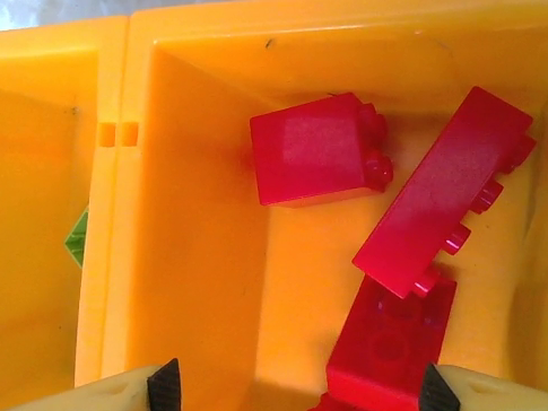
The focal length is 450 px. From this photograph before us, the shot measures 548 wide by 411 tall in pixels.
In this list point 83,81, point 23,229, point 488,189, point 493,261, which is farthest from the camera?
point 23,229

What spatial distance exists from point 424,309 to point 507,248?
37mm

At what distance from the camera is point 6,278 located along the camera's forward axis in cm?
21.2

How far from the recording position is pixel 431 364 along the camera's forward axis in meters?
0.087

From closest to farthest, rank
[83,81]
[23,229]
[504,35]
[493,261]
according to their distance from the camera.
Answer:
[504,35] → [493,261] → [83,81] → [23,229]

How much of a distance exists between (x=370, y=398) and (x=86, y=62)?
0.143 m

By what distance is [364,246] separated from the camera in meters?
0.133

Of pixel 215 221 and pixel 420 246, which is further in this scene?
pixel 215 221

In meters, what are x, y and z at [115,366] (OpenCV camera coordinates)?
(-0.045, 0.046, 0.127)

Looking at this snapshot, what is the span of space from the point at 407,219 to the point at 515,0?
64 mm

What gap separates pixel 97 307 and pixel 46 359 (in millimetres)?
134

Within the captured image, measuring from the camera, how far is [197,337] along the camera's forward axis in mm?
153

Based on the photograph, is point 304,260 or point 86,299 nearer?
point 86,299

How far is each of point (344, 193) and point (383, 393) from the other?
2.63 inches

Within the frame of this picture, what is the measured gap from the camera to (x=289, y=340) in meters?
0.186

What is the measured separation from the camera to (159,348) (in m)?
0.137

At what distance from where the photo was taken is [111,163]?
13.0 centimetres

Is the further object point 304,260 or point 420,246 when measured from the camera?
point 304,260

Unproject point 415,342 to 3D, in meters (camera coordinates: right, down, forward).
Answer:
(0.047, 0.045, 0.143)

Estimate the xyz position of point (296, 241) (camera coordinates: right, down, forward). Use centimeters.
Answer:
(1.0, 1.5, 18.6)

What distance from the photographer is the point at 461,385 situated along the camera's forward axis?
0.247 feet

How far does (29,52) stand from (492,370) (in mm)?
189

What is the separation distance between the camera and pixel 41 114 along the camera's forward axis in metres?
0.220
